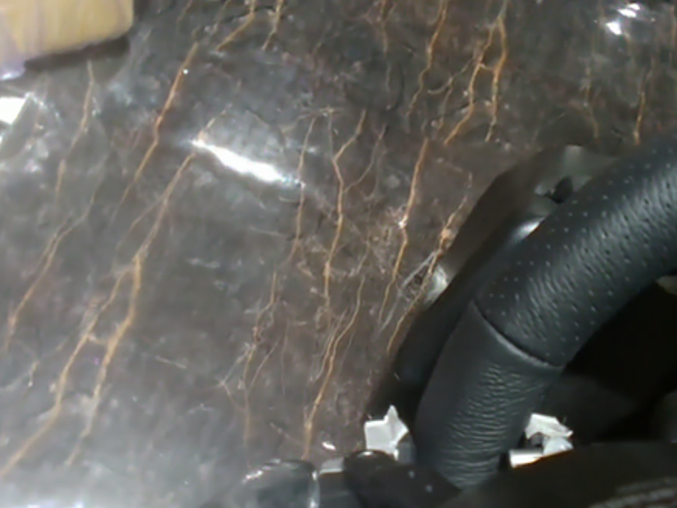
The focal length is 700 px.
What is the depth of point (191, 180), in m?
0.376
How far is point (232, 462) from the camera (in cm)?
32.3
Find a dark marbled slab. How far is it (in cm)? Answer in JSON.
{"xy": [173, 283], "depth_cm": 35.1}
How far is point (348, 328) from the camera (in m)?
0.363
